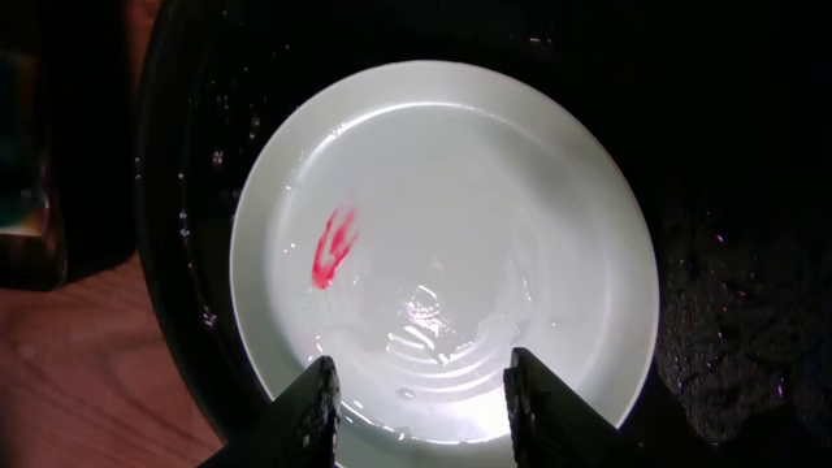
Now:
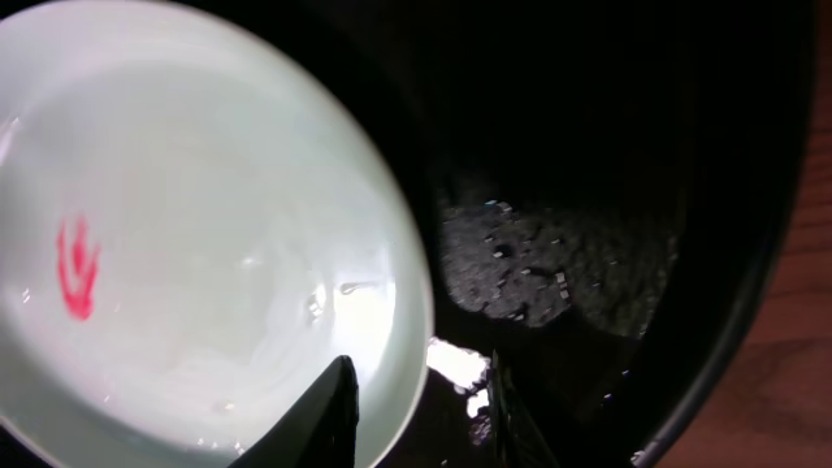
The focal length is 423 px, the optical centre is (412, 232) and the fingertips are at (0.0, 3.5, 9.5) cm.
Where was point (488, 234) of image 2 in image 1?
[716, 312]
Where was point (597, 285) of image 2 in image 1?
[823, 391]
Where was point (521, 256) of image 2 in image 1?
[746, 341]
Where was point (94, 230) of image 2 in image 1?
[358, 221]
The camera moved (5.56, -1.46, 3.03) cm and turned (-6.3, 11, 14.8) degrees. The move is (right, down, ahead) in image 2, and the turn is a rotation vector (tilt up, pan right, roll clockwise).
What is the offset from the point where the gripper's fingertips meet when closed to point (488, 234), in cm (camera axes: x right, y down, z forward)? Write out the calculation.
In image 1: (716, 312)
Lens distortion: small
Without the rotation = (716, 312) rotated by (6.3, -11, -14.8) degrees = (609, 198)
Shift in x = 609 − 488 = 121 px
Pixels from centre = 609 − 412 = 197 px
Depth = (focal length × move right − pixels from centre × move ahead) ÷ shift = (423 × 5.56 − 197 × 3.03) ÷ 121 = (2351.88 − 596.91) ÷ 121 = 1754.97 ÷ 121 = 14.5 cm
Right of the camera = (x − centre x) × depth ÷ focal length = (488 − 412) × 14.5 ÷ 423 = 2.6 cm
Down from the camera = (y − centre y) × depth ÷ focal length = (234 − 232) × 14.5 ÷ 423 = 0.1 cm
From the fingertips = (right, down, depth) − fingertips = (2.6, 0.1, 14.5) − (0.0, 3.5, 9.5) = (2.6, -3.4, 5.0) cm
Between the fingers? no
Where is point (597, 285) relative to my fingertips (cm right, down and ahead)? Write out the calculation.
In image 1: (823, 391)
Lens distortion: small
Without the rotation = (823, 391) rotated by (6.3, -11, -14.8) degrees = (699, 240)
Shift in x = 699 − 597 = 102 px
Pixels from centre = 699 − 412 = 287 px
Depth = (focal length × move right − pixels from centre × move ahead) ÷ shift = (423 × 5.56 − 287 × 3.03) ÷ 102 = (2351.88 − 869.61) ÷ 102 = 1482.27 ÷ 102 = 14.5 cm
Right of the camera = (x − centre x) × depth ÷ focal length = (597 − 412) × 14.5 ÷ 423 = 6.3 cm
Down from the camera = (y − centre y) × depth ÷ focal length = (285 − 232) × 14.5 ÷ 423 = 1.8 cm
From the fingertips = (right, down, depth) − fingertips = (6.3, 1.8, 14.5) − (0.0, 3.5, 9.5) = (6.3, -1.7, 5.0) cm
Between the fingers? no
